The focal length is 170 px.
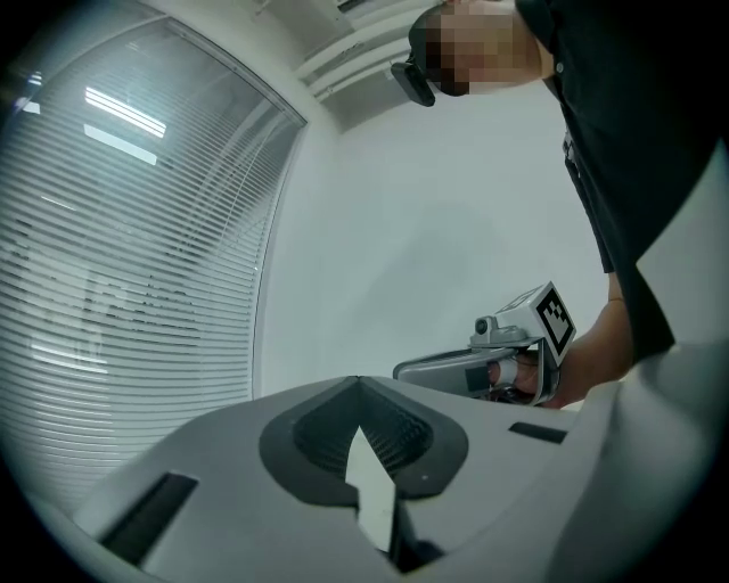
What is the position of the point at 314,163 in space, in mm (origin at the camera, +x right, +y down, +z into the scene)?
(-289, -772, 863)

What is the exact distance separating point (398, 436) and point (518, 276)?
2.194 feet

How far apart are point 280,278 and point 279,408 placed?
69.1cm

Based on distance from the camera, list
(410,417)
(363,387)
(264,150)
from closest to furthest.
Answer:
(410,417)
(363,387)
(264,150)

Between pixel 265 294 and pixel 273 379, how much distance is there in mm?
335

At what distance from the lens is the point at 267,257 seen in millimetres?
624

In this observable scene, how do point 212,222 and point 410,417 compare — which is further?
point 212,222

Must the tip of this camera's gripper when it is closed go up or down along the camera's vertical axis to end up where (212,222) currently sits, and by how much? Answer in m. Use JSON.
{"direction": "up", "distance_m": 0.287}

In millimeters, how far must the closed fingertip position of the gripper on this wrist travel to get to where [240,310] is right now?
586

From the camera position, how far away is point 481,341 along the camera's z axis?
171 millimetres

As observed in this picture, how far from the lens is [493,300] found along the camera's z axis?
19.69 inches

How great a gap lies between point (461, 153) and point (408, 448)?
105.2 cm

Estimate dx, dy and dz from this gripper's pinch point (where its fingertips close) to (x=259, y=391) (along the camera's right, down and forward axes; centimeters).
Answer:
(-38.0, 30.0, 39.9)

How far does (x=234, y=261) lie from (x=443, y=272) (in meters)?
0.746

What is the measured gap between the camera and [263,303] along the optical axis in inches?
23.44

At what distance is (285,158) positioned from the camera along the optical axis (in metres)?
0.696

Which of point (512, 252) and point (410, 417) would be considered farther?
point (512, 252)

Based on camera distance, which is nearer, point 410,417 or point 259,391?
point 410,417

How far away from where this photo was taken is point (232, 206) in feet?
1.642

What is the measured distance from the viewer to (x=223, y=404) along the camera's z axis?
39.2 centimetres

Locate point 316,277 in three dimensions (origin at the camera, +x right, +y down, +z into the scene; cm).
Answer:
(-23.1, -7.5, 81.9)

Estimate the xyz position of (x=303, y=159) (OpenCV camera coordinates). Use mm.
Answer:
(-332, -739, 787)

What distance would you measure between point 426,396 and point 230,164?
2.842ft

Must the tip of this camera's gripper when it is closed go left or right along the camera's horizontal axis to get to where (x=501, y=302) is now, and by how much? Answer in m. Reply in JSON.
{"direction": "right", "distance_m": 0.459}

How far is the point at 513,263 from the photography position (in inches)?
19.11

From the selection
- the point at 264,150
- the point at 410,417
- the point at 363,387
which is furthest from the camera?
the point at 264,150

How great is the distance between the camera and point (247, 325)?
527mm
